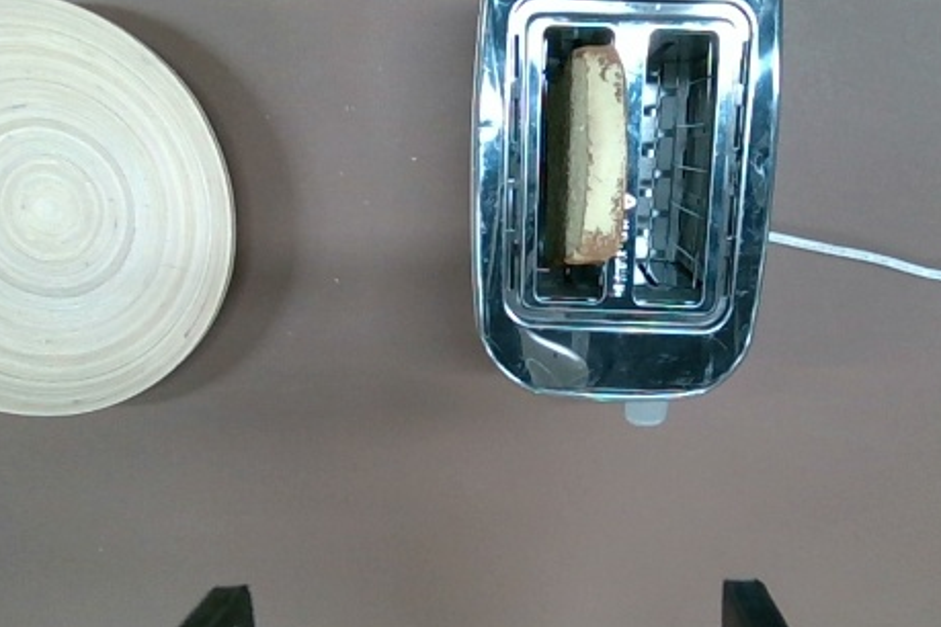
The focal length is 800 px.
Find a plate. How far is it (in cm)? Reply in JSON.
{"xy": [60, 228], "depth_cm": 58.8}
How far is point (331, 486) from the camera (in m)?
0.637
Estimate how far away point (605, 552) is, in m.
0.643
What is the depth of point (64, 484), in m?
0.644
